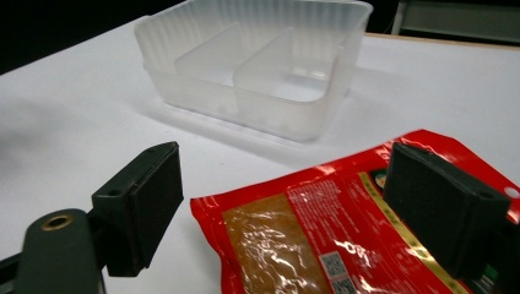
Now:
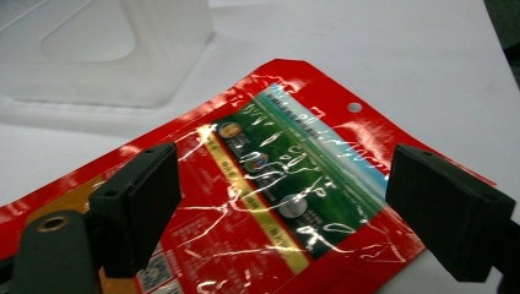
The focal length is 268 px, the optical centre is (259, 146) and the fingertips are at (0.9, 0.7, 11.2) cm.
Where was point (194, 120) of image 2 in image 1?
[353, 165]
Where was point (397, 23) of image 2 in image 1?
out of view
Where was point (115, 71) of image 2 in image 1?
[295, 109]
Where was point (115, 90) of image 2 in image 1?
[276, 121]
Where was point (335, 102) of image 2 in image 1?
[491, 183]
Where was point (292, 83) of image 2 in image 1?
[444, 156]
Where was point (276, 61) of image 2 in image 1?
[424, 132]
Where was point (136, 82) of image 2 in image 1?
[305, 121]
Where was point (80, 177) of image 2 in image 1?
[262, 190]
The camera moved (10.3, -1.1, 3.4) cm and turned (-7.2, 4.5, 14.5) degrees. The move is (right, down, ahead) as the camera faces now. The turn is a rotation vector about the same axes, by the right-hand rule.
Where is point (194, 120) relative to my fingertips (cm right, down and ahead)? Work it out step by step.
In image 1: (353, 165)
Lens distortion: small
Corrected for the turn = (353, 165) rotated by (7.2, -4.5, -14.5) degrees = (328, 111)
Shift in x = 328 - 194 = 134 px
Pixels from centre = 328 - 259 = 69 px
Depth = (focal length × move right - pixels from centre × move ahead) / shift = (268 × 10.3 - 69 × 3.4) / 134 = (2760.4 - 234.6) / 134 = 2525.8 / 134 = 18.8 cm
Right of the camera = (x - centre x) × depth / focal length = (194 - 259) × 18.8 / 268 = -4.6 cm
Down from the camera = (y - centre y) × depth / focal length = (120 - 146) × 18.8 / 268 = -1.8 cm
From the fingertips = (right, down, depth) - fingertips = (-4.6, -1.8, 18.8) - (0.9, 0.7, 11.2) = (-5.5, -2.5, 7.6) cm
If I closed now, would that point be between the fingertips? no
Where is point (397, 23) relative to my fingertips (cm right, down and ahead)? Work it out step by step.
In image 1: out of view, so can't triangulate
Depth ≈ 22.8 cm
Right of the camera ≈ 11.9 cm
Down from the camera ≈ -10.6 cm
From the fingertips = (right, down, depth) - fingertips = (11.9, -10.6, 22.8) - (0.9, 0.7, 11.2) = (11.0, -11.3, 11.6) cm
If I closed now, would that point be between the fingertips? no
